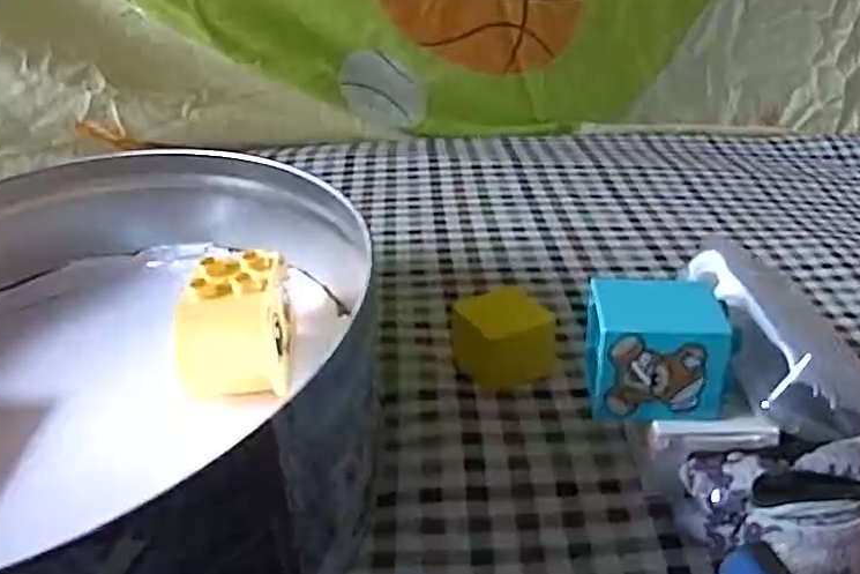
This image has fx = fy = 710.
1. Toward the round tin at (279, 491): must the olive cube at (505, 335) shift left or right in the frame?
Left.
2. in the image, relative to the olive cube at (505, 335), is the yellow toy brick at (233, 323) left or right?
Left.
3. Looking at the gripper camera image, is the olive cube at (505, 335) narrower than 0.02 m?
No.
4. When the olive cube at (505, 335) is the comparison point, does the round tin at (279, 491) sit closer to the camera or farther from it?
Closer.
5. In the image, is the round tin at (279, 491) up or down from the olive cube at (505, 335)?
Down.
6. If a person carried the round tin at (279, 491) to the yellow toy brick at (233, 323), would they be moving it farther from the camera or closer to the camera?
Farther.
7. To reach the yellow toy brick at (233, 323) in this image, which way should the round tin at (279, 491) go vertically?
Up.
